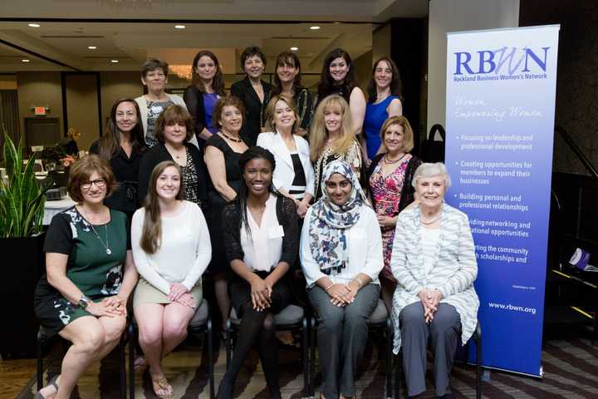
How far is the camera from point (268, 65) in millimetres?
14680

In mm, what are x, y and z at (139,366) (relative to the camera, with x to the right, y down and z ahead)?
(-1019, 1073, 3283)

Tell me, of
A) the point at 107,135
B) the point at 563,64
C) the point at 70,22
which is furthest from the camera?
the point at 70,22

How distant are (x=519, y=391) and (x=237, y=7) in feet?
21.7

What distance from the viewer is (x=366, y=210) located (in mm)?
3029

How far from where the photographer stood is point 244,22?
852 cm

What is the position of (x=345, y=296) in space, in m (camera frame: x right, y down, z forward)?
(0.26, 0.54, 2.85)

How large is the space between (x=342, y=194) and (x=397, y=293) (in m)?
0.66

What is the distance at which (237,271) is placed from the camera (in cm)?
298

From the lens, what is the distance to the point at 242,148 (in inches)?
138

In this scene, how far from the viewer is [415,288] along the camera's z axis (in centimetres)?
288

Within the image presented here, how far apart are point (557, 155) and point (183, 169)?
4874 mm

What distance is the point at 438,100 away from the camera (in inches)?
254

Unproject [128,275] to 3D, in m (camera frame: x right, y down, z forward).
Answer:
(-0.98, 0.44, 2.93)

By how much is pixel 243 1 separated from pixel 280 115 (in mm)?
4942

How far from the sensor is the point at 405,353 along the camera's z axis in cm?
274

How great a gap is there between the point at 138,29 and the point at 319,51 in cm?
455

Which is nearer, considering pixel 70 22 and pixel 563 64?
pixel 563 64

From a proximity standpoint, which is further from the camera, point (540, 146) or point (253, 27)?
point (253, 27)

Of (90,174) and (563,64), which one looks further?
(563,64)

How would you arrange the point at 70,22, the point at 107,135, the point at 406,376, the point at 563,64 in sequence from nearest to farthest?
the point at 406,376, the point at 107,135, the point at 563,64, the point at 70,22

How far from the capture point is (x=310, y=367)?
313 cm

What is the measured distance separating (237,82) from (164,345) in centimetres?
214
